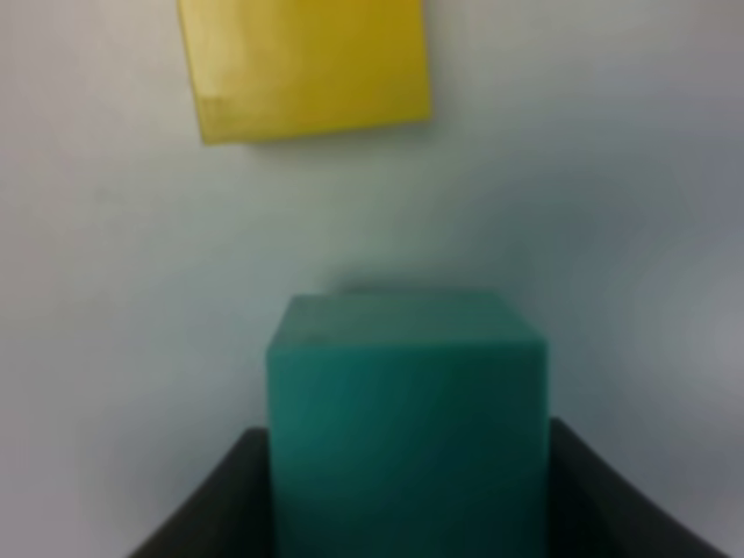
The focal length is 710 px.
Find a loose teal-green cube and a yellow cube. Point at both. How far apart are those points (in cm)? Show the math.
Loose teal-green cube: at (407, 420), depth ≈ 11.2 cm
Yellow cube: at (305, 64), depth ≈ 11.9 cm
Offset in the image plane ≈ 6.1 cm
Depth offset = 11.9 - 11.2 = 0.7 cm
Distance = √(offset in the image plane² + depth offset²) = √(6.1² + 0.7²) = 6.1 cm
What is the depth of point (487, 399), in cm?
11.2
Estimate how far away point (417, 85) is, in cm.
12.1
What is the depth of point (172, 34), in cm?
13.9
